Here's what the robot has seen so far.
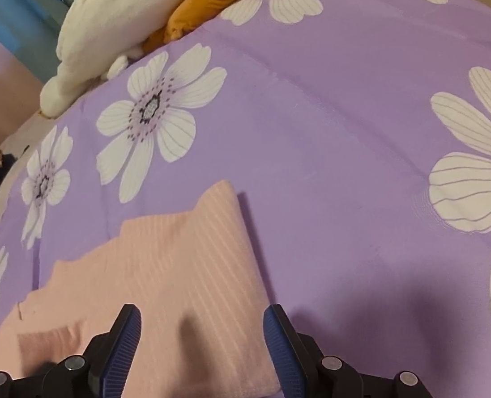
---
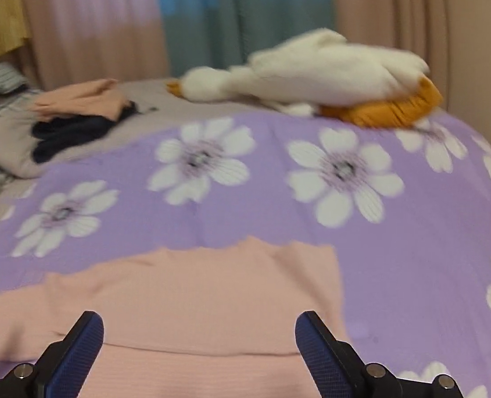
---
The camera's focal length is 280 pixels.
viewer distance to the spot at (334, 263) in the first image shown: 0.153 metres
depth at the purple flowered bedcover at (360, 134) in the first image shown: 0.200 metres
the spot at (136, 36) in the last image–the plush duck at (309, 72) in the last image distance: 1.042 metres
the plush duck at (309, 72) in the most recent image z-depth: 0.593 metres
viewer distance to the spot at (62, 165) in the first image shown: 0.425 metres
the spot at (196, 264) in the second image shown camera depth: 0.360 metres
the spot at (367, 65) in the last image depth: 0.556 metres
